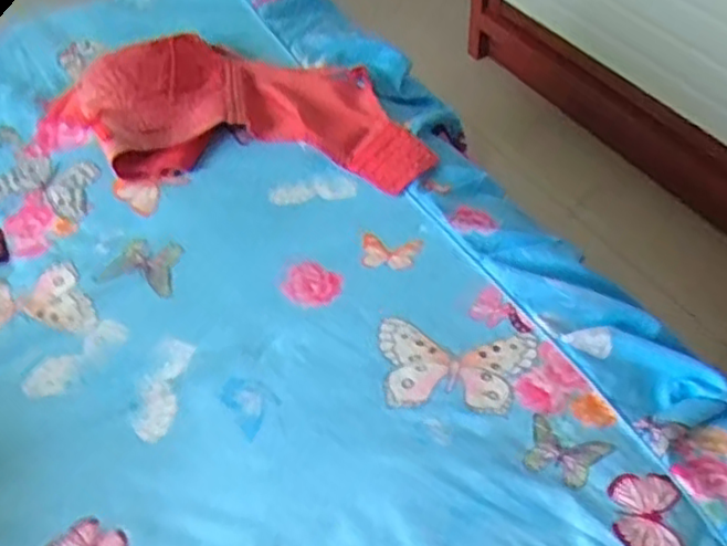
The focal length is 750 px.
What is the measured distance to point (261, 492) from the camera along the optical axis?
0.53m

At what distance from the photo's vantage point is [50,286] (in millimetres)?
674

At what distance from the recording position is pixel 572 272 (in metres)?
0.64

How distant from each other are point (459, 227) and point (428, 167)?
0.09 m

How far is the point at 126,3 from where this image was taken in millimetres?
942

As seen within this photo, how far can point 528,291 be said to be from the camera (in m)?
0.63

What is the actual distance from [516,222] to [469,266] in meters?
0.08

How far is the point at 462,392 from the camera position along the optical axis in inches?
22.79

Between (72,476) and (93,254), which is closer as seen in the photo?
(72,476)

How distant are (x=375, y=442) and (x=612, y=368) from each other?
196 mm

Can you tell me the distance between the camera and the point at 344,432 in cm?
55.8

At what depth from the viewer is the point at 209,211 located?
0.72m

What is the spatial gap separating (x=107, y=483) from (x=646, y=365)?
42.2 cm

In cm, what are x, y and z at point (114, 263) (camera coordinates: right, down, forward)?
(-22.8, -0.9, 68.7)

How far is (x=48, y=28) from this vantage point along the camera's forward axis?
908 millimetres

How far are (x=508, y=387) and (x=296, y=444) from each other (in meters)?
0.17

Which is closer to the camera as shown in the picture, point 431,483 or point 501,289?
point 431,483

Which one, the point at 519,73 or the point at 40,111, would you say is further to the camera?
the point at 519,73

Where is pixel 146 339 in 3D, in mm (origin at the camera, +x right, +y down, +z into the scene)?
(-184, 57, 636)

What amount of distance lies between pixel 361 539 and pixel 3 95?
2.204 ft

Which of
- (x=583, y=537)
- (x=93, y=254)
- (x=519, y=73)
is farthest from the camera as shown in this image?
(x=519, y=73)

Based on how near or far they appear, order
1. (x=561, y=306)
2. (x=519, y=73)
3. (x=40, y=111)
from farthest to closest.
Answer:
(x=519, y=73) > (x=40, y=111) > (x=561, y=306)

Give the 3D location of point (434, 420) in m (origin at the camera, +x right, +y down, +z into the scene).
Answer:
(0.053, 0.110, 0.560)
